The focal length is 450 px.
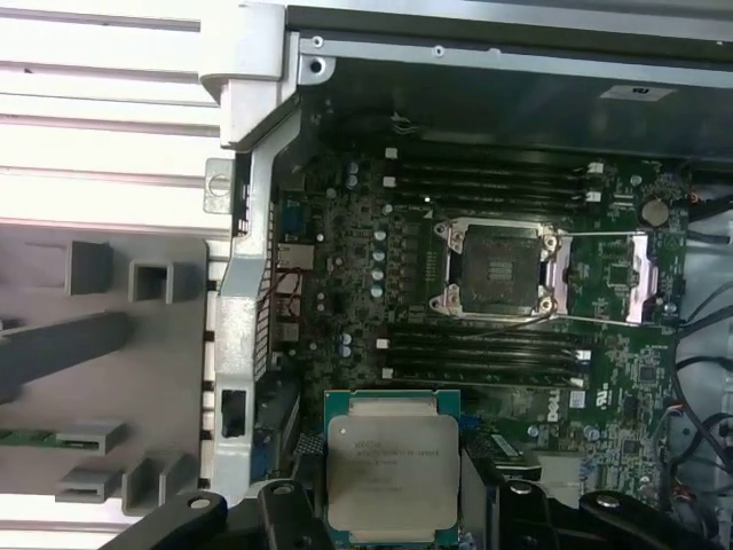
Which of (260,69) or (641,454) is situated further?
(641,454)

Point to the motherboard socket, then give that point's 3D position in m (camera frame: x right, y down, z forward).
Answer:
[498,269], at (0.099, -0.008, 0.338)

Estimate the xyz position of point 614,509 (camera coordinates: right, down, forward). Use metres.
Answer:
(0.055, 0.051, 0.099)

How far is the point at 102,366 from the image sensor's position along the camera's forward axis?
13.67 inches

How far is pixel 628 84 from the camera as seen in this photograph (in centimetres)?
19.7

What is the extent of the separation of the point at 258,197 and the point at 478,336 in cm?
20.9

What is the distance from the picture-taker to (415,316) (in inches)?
13.42

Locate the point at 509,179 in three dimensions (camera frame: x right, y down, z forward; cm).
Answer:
(10.6, -7.6, 33.7)

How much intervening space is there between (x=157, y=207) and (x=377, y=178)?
172 millimetres

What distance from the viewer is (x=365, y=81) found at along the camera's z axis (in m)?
0.217

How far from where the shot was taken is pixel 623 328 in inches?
13.64

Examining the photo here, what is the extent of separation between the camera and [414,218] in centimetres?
33.8

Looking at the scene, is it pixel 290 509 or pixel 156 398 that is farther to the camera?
pixel 156 398

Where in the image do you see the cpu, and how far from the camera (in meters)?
[392, 464], 0.141 meters

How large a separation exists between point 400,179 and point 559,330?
0.548 ft

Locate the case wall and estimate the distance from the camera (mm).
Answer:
(246, 288), 189 mm

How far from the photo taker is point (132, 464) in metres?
0.329

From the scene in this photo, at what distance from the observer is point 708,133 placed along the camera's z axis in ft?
0.908

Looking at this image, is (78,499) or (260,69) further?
(78,499)

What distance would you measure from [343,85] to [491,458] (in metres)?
0.179
